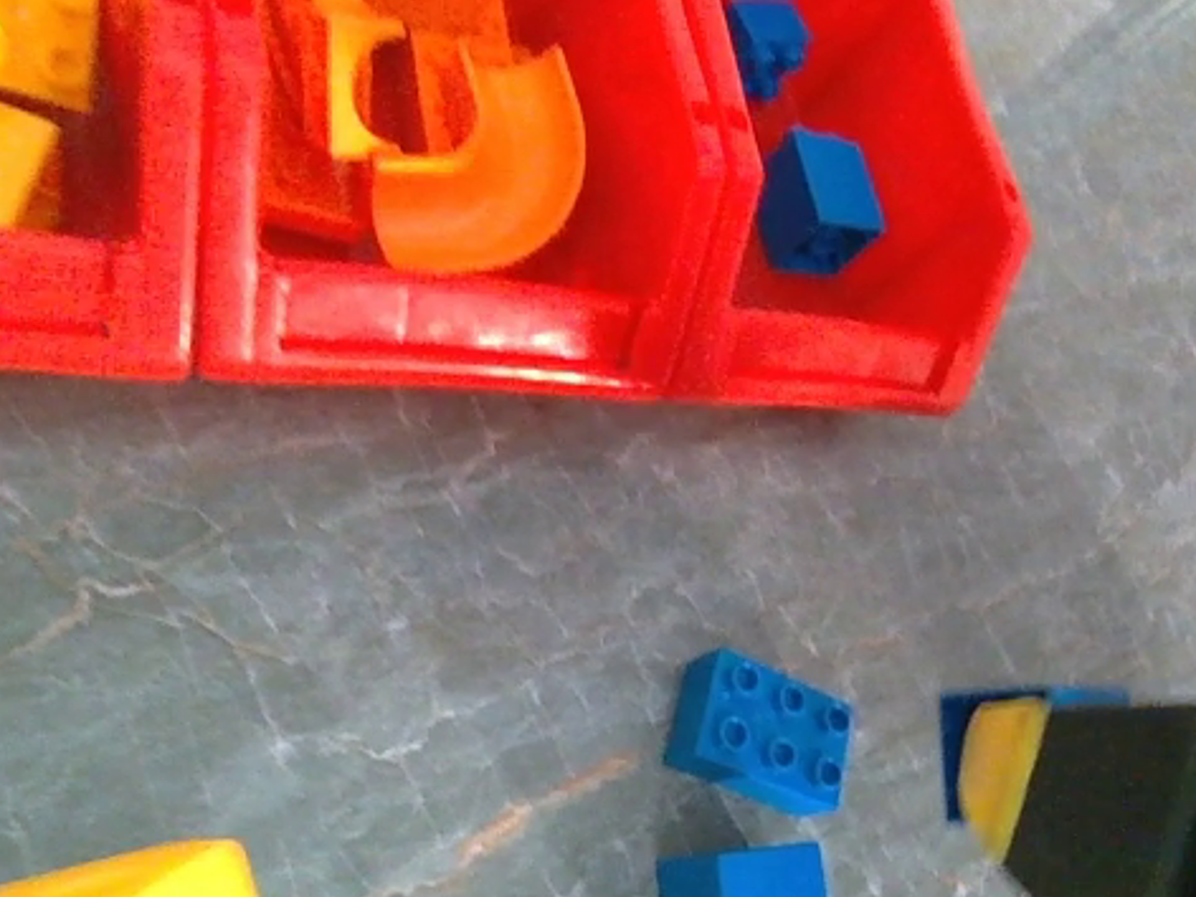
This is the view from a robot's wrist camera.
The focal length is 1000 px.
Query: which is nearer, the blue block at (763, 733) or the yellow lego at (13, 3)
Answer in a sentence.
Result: Of the blue block at (763, 733) and the yellow lego at (13, 3), the one in front from the camera's view is the yellow lego.
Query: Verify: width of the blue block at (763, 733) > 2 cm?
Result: yes
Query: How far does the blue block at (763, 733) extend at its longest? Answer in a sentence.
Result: Along its longest axis, the blue block at (763, 733) measures 5.0 cm.
